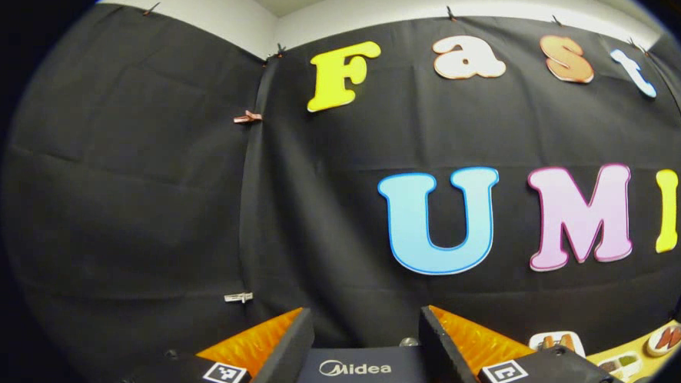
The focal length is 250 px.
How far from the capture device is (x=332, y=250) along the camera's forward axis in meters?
0.71

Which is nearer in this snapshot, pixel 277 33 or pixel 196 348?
pixel 196 348

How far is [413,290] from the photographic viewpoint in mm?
574

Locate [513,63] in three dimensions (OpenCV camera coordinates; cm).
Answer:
(52.5, -47.6, 52.9)

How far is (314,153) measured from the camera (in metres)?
0.84

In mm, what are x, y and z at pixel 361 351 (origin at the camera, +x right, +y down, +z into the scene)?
(10, 111, 120)

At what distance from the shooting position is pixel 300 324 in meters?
0.12

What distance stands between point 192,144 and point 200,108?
16.9cm

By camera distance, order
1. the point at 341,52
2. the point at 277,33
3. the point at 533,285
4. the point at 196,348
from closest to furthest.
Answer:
the point at 533,285 → the point at 196,348 → the point at 341,52 → the point at 277,33

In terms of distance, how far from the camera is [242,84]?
935mm

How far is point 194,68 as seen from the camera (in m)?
0.71

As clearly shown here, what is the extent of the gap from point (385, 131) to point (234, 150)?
1.853 feet

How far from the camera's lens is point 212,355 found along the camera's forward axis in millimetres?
81

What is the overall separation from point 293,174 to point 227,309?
1.888ft

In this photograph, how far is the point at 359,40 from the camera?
0.86 metres

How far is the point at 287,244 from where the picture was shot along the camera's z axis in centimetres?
79.9

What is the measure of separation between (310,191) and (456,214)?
453mm

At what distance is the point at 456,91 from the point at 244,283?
1.01 meters

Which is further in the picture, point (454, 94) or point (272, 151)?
point (272, 151)

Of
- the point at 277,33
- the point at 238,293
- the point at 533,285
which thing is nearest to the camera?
the point at 533,285

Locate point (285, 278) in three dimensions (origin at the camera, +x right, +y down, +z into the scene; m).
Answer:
(-0.191, 0.330, 0.769)

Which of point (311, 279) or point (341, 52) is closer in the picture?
point (311, 279)

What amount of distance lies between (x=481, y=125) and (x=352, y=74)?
19.98 inches
